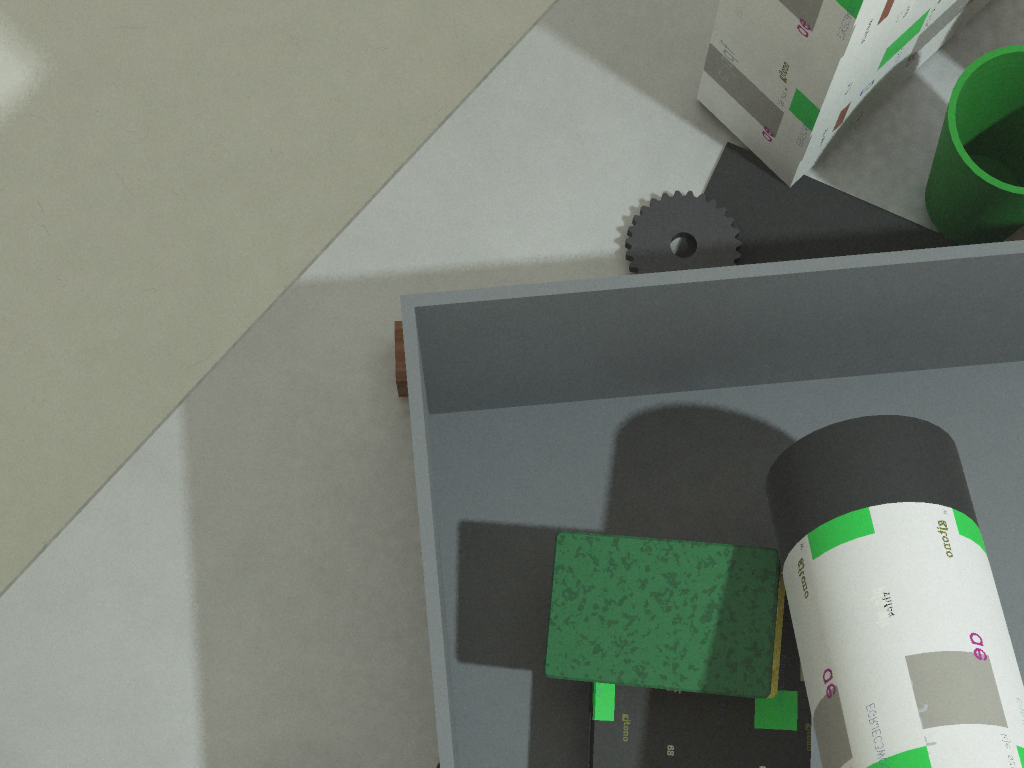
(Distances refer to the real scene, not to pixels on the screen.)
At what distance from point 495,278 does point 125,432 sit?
77.4 cm

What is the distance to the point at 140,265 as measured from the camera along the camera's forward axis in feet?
5.569

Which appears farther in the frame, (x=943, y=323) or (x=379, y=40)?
(x=379, y=40)

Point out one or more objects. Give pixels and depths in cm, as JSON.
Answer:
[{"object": "sponge", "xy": [665, 614], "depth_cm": 83.4}, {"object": "gear", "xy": [678, 224], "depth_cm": 95.0}]

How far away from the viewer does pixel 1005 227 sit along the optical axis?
0.917m

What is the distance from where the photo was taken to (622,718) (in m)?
0.857

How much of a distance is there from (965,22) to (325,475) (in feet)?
1.176

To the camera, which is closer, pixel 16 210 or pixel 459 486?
pixel 459 486

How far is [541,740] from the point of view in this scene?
89.9 cm

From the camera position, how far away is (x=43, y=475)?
1655 mm

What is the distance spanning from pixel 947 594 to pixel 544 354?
0.630ft

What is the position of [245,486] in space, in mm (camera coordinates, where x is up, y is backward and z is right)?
(-45, -929, -116)

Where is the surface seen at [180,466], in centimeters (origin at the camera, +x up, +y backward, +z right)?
(-3.6, -93.1, -14.5)

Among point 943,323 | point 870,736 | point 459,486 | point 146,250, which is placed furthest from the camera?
point 146,250

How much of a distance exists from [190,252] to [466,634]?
2.793ft

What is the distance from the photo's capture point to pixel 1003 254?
0.779 meters

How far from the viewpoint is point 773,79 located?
886 mm

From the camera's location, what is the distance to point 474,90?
97.5 cm
